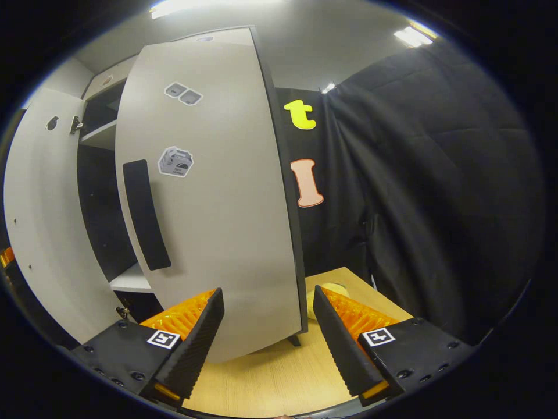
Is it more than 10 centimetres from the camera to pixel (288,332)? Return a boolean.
True

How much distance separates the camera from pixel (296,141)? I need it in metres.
1.016 metres

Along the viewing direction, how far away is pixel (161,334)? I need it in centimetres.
5.5 centimetres

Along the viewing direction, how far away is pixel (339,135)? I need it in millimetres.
1070 millimetres

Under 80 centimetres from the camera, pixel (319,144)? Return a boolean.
False

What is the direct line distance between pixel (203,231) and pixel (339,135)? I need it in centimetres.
114.0 centimetres

